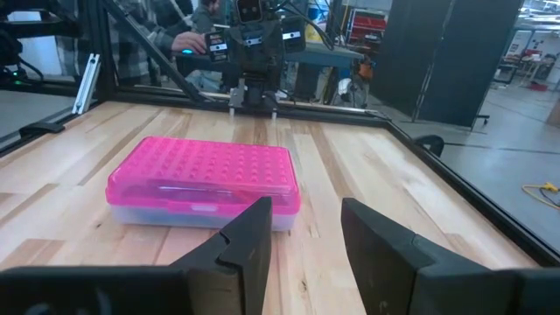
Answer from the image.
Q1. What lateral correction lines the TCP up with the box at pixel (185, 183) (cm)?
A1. left: 11.1

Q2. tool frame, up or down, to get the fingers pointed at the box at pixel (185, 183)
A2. down

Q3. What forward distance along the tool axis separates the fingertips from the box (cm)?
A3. 17.7

